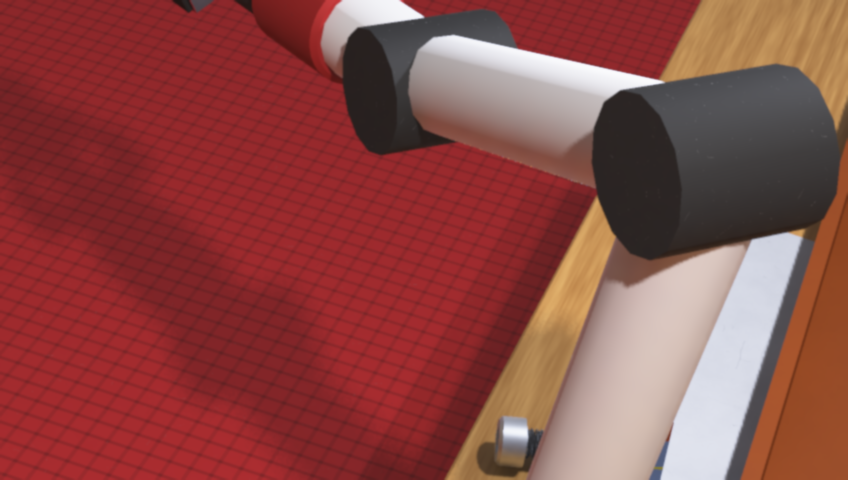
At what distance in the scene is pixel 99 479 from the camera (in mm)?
2375

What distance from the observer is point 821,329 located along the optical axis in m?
1.61

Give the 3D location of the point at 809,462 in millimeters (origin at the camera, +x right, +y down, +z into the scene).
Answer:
(246, 142, 1491)

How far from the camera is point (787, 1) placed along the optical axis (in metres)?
1.98

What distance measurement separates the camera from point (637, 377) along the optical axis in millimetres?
982

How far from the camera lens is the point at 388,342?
102.74 inches

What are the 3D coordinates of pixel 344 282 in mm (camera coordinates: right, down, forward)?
(-92, 49, 2689)

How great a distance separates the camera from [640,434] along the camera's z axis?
1009 mm

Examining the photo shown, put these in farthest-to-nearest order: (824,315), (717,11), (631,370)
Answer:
(717,11) → (824,315) → (631,370)

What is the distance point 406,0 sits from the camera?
126.94 inches

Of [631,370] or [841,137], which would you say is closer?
[631,370]

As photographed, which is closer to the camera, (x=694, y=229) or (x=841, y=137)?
(x=694, y=229)

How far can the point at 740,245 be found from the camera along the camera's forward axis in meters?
0.93

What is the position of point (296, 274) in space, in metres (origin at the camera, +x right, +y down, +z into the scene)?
(-0.147, 0.040, 2.691)

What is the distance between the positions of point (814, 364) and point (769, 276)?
0.333 feet

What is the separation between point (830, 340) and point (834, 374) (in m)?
0.04

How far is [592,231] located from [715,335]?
13.5cm

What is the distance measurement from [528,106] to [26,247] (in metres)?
1.71

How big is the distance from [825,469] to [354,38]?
0.47m

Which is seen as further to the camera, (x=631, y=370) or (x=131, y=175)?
(x=131, y=175)

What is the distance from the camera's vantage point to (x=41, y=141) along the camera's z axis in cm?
284.7

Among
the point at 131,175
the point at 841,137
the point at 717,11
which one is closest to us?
the point at 841,137

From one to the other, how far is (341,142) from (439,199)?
161 mm
